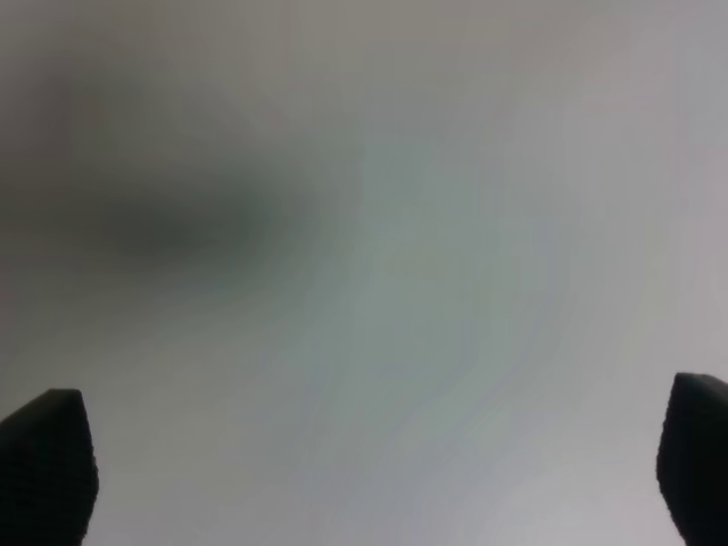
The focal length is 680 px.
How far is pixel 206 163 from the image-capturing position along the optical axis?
0.32 m

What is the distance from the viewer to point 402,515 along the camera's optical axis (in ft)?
0.97

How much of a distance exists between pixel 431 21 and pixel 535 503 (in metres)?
0.23

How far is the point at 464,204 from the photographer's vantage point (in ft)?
1.06

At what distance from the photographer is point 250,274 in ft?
1.02

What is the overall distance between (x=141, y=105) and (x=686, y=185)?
0.26 m

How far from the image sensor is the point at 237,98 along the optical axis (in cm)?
32.6

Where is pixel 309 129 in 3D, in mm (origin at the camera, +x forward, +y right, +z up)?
(325, -24, 70)

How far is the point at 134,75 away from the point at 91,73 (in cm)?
2.0

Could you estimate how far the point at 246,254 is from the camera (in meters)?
0.31

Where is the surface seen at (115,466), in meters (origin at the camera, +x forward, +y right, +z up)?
(0.295, -0.105, -0.081)

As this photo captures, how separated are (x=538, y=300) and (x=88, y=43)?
242mm

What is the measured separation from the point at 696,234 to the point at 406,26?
0.557 feet

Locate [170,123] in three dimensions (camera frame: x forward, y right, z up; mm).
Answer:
(322, -89, 72)

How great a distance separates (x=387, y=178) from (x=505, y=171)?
0.06m

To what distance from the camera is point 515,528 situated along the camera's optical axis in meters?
0.30

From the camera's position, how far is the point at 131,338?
0.999 feet

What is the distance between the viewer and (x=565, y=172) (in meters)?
0.33
